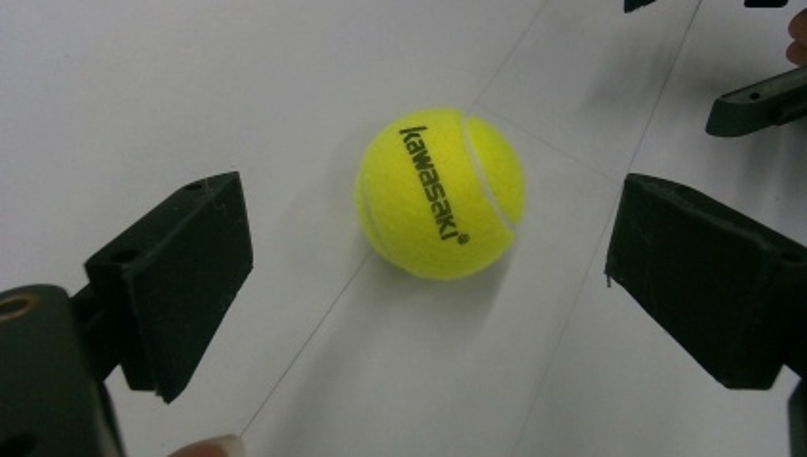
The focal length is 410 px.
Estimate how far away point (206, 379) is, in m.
0.157
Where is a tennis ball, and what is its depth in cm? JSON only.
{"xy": [438, 195], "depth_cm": 13.5}
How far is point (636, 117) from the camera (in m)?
0.250
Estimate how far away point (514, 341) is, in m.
0.180
